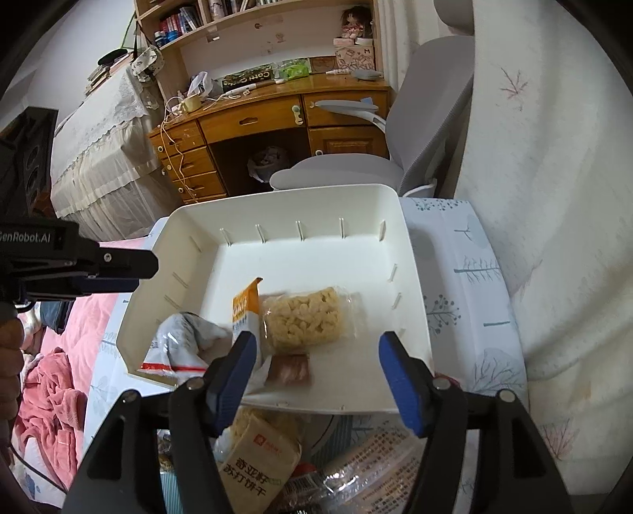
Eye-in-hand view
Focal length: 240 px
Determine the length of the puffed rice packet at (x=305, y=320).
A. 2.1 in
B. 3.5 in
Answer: B. 3.5 in
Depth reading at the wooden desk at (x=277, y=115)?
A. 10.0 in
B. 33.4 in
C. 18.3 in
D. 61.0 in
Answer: B. 33.4 in
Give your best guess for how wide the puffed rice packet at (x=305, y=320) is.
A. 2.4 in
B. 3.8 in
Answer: A. 2.4 in
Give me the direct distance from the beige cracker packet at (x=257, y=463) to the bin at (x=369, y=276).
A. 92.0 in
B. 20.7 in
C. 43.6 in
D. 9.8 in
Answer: D. 9.8 in
